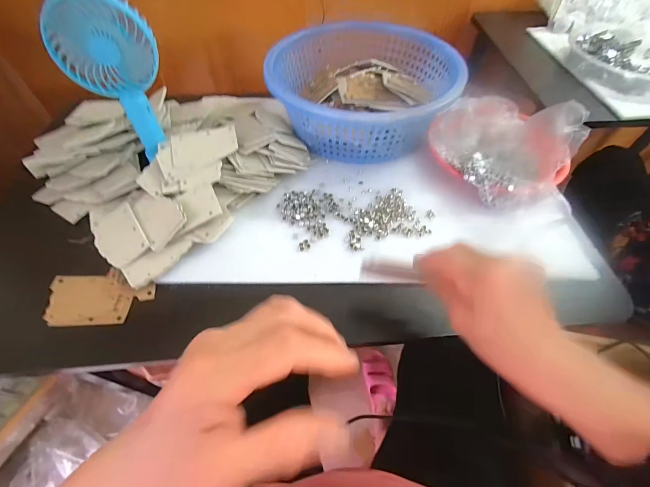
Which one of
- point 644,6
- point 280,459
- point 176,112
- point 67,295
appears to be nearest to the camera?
point 280,459

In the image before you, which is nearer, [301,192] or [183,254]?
[183,254]

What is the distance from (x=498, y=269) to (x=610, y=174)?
4.559 ft

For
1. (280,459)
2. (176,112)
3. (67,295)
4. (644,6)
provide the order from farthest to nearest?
(644,6)
(176,112)
(67,295)
(280,459)

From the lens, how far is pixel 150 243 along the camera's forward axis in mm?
363

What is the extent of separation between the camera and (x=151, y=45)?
34.3 cm

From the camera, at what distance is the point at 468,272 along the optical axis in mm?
231

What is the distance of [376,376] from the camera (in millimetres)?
964

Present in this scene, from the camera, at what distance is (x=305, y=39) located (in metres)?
0.495

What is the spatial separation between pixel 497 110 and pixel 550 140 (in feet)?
0.352

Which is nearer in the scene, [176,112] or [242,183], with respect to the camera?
[242,183]

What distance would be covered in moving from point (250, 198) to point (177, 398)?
308 millimetres

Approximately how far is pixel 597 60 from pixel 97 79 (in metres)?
0.835

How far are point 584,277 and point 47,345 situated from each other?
0.724 m

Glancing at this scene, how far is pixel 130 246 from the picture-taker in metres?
0.364

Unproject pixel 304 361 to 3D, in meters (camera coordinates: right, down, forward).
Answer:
(-0.011, 0.064, 0.170)

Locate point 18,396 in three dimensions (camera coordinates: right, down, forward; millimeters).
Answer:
(-743, 372, 757)

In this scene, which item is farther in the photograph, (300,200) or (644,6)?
(644,6)

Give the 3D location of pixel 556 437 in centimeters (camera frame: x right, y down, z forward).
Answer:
(18.3, 15.3, 24.6)

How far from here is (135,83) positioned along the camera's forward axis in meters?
0.373

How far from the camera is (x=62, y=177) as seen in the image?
0.429m

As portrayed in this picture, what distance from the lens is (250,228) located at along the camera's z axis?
39.4 centimetres

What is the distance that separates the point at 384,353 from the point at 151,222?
81.5 cm
